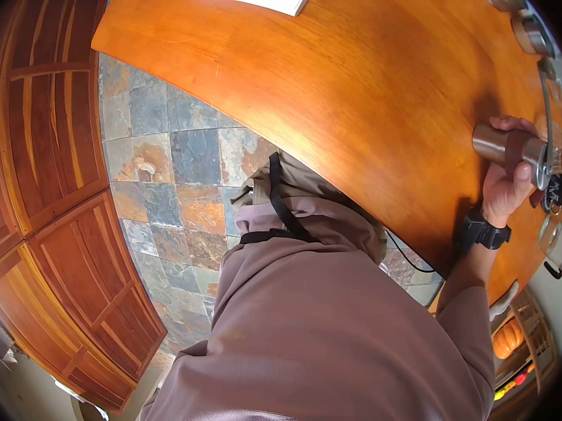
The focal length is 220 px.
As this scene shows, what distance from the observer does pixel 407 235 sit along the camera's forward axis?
26.3 cm

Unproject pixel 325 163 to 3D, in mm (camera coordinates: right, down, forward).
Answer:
(52, -54, 243)

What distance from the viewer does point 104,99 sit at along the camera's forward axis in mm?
902

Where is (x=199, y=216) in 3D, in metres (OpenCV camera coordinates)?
(-0.473, 0.036, 1.206)

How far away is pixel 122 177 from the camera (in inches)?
45.75

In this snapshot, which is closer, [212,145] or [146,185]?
[212,145]

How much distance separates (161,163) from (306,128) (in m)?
1.117

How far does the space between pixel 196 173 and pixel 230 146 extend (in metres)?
0.260

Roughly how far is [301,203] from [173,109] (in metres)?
0.949

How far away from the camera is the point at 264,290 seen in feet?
0.846

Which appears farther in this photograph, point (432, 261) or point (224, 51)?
point (432, 261)

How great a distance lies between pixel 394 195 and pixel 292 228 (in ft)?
0.666

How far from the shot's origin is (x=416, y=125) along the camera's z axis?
0.202 m

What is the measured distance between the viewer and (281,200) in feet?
1.266

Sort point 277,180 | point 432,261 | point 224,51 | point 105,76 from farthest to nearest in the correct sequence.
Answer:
1. point 105,76
2. point 277,180
3. point 432,261
4. point 224,51

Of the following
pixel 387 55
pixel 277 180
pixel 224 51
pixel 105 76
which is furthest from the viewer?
pixel 105 76

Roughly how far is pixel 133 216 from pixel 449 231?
1.652 m

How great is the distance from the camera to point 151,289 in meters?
1.628

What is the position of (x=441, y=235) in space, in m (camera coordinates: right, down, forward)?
(0.237, 0.039, 0.251)

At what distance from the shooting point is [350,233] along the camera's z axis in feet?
1.378

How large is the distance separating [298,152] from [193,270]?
1.402 meters

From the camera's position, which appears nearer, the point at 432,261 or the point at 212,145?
the point at 432,261

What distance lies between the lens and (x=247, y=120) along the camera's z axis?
231 millimetres
